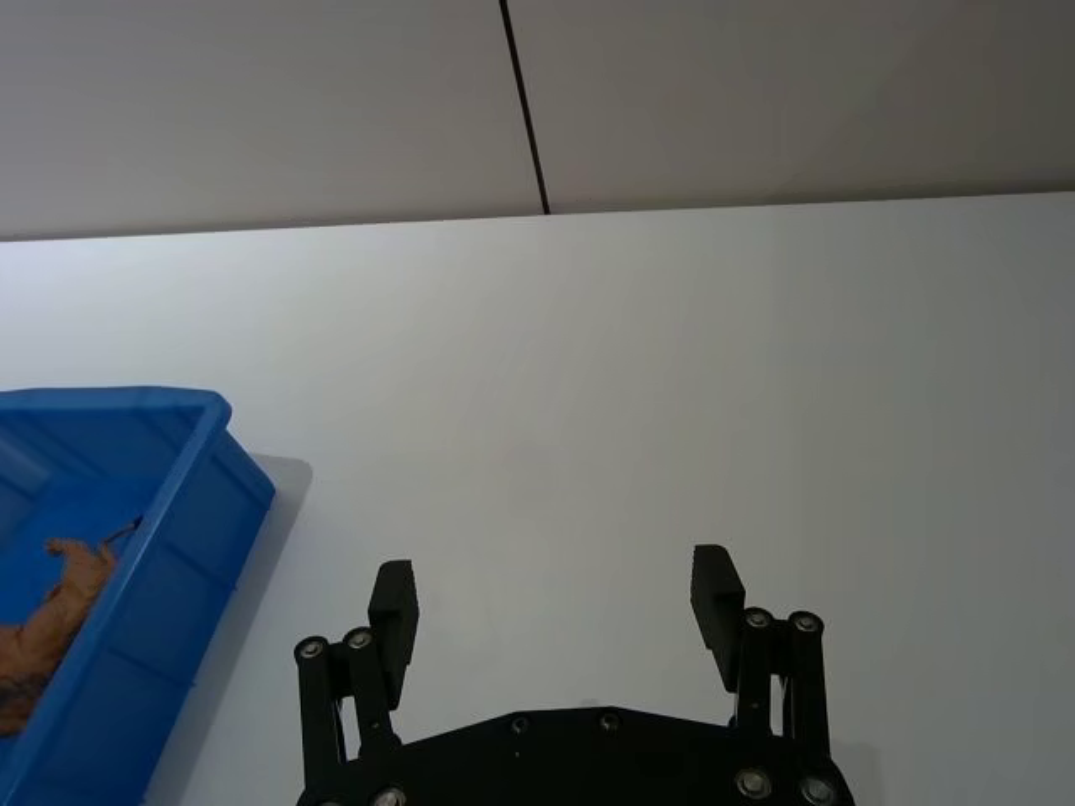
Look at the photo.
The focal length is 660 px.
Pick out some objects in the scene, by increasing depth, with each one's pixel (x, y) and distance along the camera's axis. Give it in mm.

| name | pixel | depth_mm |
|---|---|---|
| brown lion toy | [31, 654] | 296 |
| blue plastic bin | [81, 464] | 387 |

